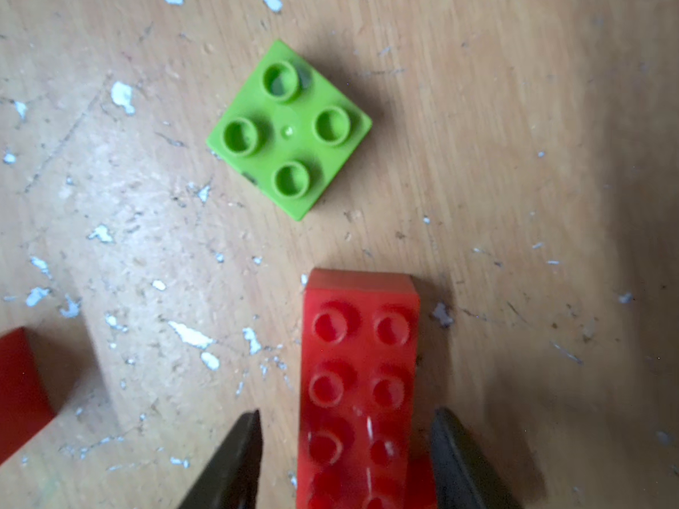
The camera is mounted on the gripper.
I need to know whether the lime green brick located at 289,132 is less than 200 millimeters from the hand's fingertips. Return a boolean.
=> true
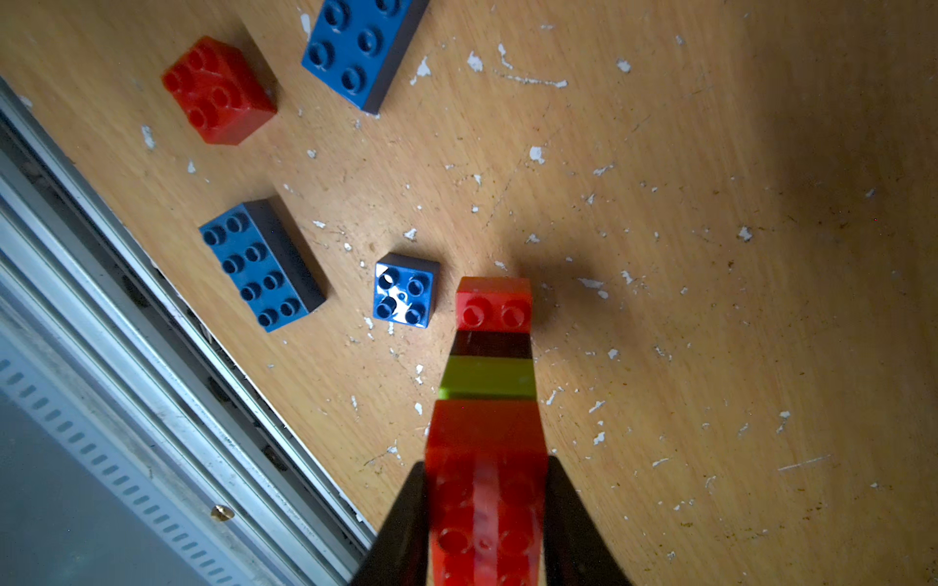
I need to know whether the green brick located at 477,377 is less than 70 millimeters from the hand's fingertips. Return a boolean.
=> true
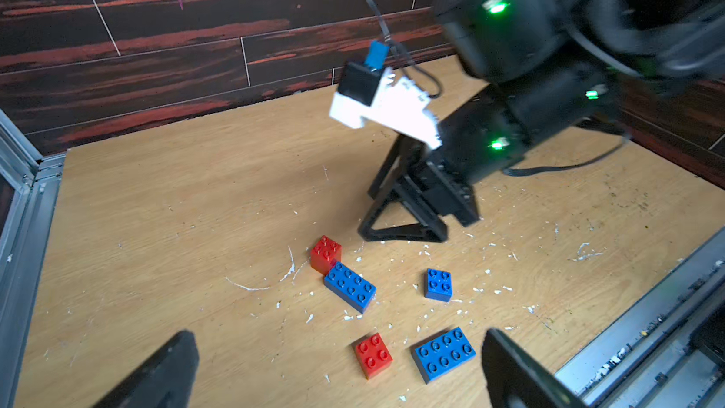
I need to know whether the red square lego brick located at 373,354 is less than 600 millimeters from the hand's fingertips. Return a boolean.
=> true
